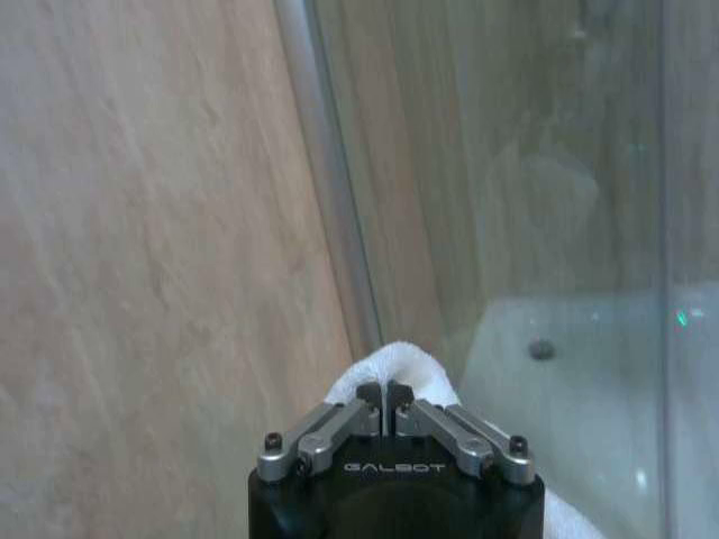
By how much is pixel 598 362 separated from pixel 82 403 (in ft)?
1.50

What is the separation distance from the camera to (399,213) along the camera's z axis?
0.44m

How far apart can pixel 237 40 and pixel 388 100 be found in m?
0.16

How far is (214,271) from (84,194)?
0.10m

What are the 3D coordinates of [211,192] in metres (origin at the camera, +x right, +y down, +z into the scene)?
(-0.139, -0.054, 0.327)

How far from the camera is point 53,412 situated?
0.23 meters

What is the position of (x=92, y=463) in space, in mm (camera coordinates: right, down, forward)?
(-183, 95, 240)

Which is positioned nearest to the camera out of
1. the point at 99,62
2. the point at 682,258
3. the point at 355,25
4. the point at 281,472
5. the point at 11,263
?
the point at 281,472

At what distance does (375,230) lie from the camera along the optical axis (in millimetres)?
460

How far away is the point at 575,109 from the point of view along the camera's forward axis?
0.34 metres

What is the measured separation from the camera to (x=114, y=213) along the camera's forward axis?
10.22 inches

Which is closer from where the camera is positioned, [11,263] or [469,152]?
[11,263]

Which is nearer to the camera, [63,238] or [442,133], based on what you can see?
[63,238]

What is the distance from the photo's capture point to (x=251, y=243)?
0.36 metres

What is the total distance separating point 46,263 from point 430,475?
0.25 meters

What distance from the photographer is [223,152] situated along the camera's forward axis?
0.34 meters

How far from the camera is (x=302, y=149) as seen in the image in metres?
0.43
